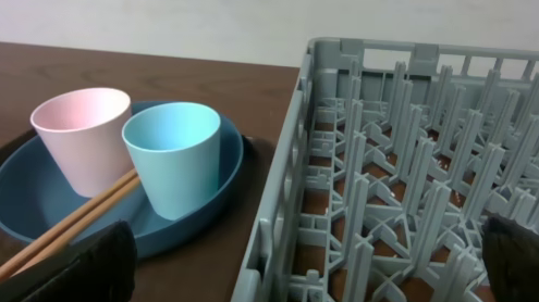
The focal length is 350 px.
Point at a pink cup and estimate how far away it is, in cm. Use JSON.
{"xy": [95, 104], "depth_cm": 32.8}
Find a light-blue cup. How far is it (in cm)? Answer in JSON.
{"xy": [172, 131], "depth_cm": 31.4}
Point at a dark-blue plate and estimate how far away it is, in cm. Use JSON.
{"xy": [33, 197], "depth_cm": 30.4}
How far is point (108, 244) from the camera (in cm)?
8.3
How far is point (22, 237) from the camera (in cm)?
23.6
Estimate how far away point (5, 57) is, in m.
0.620
